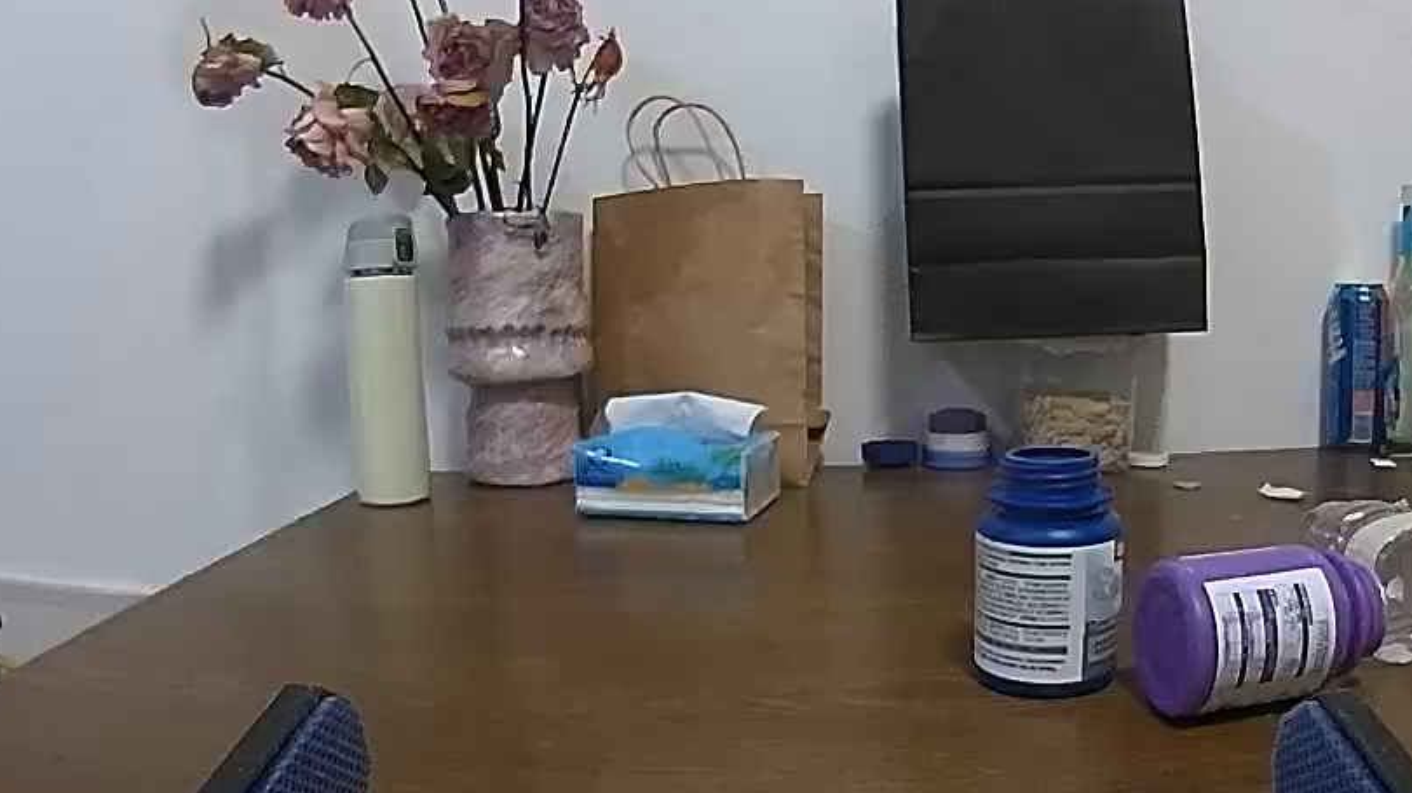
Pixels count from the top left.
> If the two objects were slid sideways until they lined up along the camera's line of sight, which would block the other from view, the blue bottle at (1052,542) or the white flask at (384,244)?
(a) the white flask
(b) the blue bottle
b
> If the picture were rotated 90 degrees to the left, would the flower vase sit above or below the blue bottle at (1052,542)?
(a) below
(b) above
a
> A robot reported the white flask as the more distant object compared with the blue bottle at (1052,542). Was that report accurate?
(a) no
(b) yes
b
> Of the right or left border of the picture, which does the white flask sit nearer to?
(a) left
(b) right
a
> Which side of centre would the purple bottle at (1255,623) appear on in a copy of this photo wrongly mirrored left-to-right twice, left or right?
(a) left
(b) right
b
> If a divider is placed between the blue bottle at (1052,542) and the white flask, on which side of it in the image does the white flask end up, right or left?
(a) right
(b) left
b
